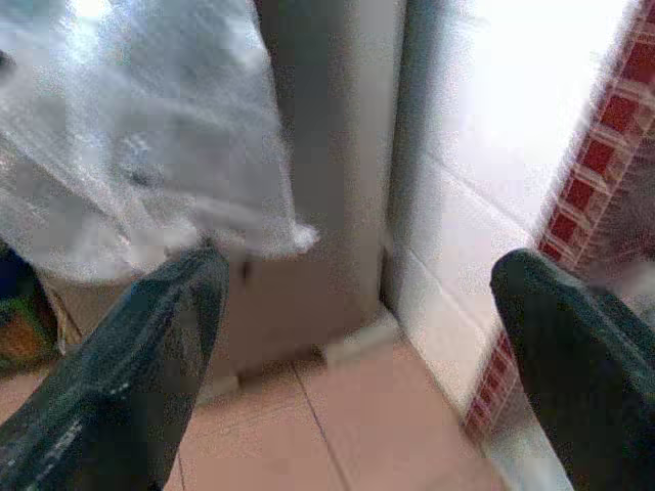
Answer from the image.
- Which is nearer in depth, the point at 406,385 or the point at 515,101?
Options: the point at 515,101 | the point at 406,385
- the point at 515,101
- In the actual world, the point at 406,385 is how far from the point at 515,101?
Options: 62.1 centimeters | 44.3 centimeters
- 62.1 centimeters
- the camera and the point at 428,21 more than 30 centimeters apart?
Options: No | Yes
- Yes
- Along the viewing direction, how far away is the point at 32,340?
Options: 88.3 centimeters | 174.0 centimeters | 342.7 centimeters | 675.1 centimeters
- 88.3 centimeters
- From the viewpoint of this shot, is the point at 39,62 under 15 centimeters away?
Options: Yes | No
- No
- Between the point at 77,167 and the point at 129,320, what's closest to the camera?
Options: the point at 77,167 | the point at 129,320
- the point at 129,320
- The point at 428,21 to the point at 77,167, how far?
Options: 54.2 centimeters | 28.1 centimeters
- 54.2 centimeters
- How far is the point at 32,340 from the point at 129,320?
Options: 401.5 centimeters | 103.3 centimeters | 255.4 centimeters | 162.5 centimeters
- 103.3 centimeters
